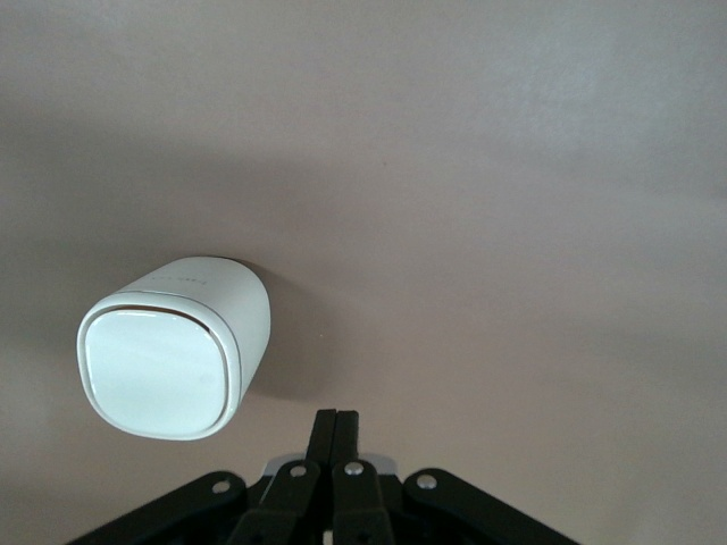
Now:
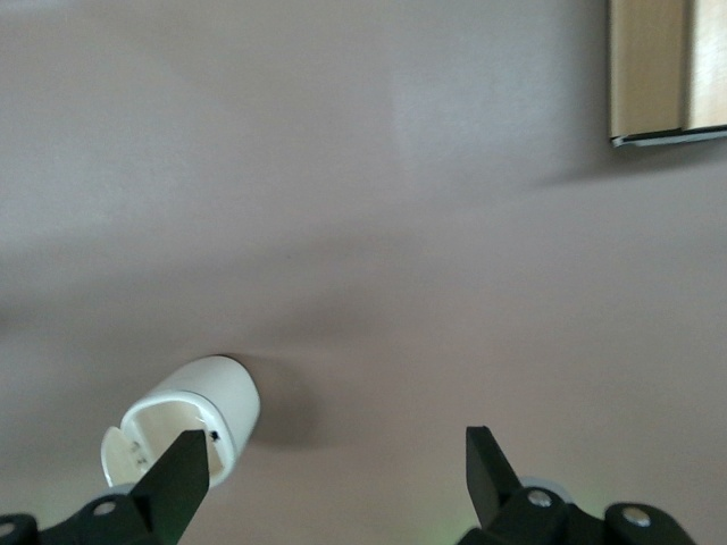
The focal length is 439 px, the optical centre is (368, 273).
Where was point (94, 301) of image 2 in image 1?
[76, 120]
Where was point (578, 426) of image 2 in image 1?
[625, 480]
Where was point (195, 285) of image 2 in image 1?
[237, 153]
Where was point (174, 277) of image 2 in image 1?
[210, 130]
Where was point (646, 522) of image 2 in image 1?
on the gripper
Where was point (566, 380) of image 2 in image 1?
[639, 429]
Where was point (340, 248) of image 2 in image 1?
[458, 176]
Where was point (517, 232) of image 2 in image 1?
[683, 241]
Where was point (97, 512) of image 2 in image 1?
on the gripper
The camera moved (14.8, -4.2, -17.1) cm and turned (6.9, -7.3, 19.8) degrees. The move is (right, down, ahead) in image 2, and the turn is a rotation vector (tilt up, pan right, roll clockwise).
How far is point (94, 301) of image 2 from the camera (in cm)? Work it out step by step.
In image 1: (76, 120)
Lens distortion: small
With the camera's turn undone = (76, 120) rotated by (-6.9, 7.3, -19.8) degrees = (133, 273)
Shift in x = 133 - 94 = 39 px
Pixels from centre = 133 - 368 = -235 px
Depth = (focal length * move right - pixels from centre * move ahead) / shift = (439 * 14.8 - (-235) * (-17.1)) / 39 = (6497.2 - 4018.5) / 39 = 2478.7 / 39 = 63.6 cm
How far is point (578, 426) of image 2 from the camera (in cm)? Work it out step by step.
In image 1: (625, 480)
Lens distortion: small
With the camera's turn undone = (625, 480) rotated by (-6.9, 7.3, -19.8) degrees = (801, 444)
Shift in x = 801 - 578 = 223 px
Pixels from centre = 801 - 368 = 433 px
Depth = (focal length * move right - pixels from centre * move ahead) / shift = (439 * 14.8 - 433 * (-17.1)) / 223 = (6497.2 - (-7404.3)) / 223 = 13901.5 / 223 = 62.3 cm
